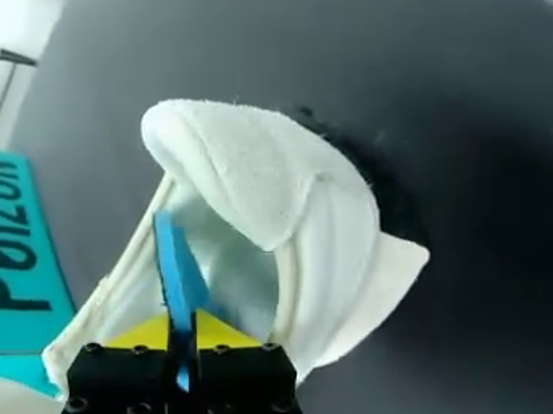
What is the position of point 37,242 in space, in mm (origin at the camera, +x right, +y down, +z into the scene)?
(-283, 48, 336)

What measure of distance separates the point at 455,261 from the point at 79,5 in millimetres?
685

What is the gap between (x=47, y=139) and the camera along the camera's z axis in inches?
16.70

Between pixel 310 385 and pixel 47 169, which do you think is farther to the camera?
pixel 47 169

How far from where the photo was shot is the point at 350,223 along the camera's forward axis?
12.8 centimetres

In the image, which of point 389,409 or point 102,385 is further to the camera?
point 389,409

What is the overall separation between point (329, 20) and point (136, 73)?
0.21m

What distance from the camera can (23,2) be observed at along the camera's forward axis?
1.73m

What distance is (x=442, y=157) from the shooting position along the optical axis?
14.7cm

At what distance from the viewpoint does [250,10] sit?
0.23m

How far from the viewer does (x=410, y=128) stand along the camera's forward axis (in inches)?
6.21

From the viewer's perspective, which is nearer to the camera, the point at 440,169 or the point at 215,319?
the point at 215,319

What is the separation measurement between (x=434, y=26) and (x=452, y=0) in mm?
22

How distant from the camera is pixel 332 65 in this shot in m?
0.19

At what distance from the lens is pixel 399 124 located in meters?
0.16

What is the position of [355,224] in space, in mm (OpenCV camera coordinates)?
(31, 7, 129)

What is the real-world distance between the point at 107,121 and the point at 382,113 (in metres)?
0.28
